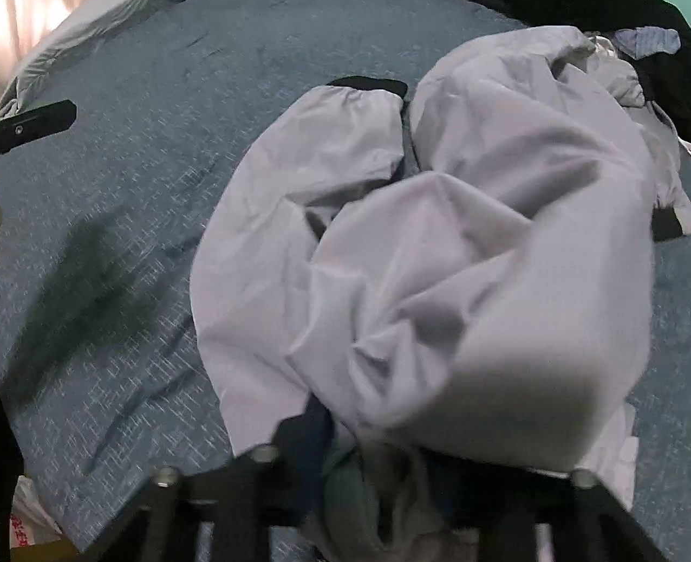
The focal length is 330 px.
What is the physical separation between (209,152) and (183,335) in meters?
0.20

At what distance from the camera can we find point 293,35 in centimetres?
44.5

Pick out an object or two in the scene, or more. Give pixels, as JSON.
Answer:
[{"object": "plastic bag", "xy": [28, 527]}, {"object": "garment", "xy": [429, 239]}]

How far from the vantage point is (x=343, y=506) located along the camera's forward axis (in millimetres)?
84

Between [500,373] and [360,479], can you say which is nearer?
[500,373]

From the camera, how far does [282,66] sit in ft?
1.26

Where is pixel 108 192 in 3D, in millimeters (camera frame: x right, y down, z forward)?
(-272, -105, 300)

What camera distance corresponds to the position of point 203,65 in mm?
413

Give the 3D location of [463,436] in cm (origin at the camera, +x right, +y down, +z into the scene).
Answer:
(2.7, 3.5, 6.7)

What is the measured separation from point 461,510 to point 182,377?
0.677 feet

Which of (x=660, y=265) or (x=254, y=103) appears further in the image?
(x=254, y=103)

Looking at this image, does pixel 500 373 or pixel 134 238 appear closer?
pixel 500 373

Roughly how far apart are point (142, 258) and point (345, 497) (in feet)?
0.87

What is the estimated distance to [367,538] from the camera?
79 millimetres

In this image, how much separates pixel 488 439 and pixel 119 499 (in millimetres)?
256

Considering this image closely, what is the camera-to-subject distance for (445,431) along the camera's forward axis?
69 millimetres

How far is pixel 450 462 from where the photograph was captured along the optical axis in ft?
0.24

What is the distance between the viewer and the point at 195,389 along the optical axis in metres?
0.20
